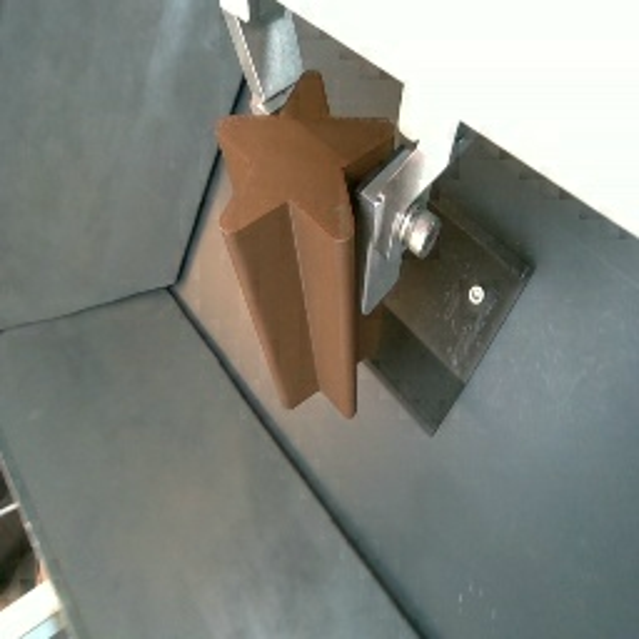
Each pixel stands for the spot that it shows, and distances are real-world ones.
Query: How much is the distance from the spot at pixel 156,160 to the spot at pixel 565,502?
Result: 16.4 in
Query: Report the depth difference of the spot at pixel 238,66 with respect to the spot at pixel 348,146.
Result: 9.8 in
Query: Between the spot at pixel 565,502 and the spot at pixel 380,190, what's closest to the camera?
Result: the spot at pixel 380,190
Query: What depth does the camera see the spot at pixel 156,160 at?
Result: 15.6 in
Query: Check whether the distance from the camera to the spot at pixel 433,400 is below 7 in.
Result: nope
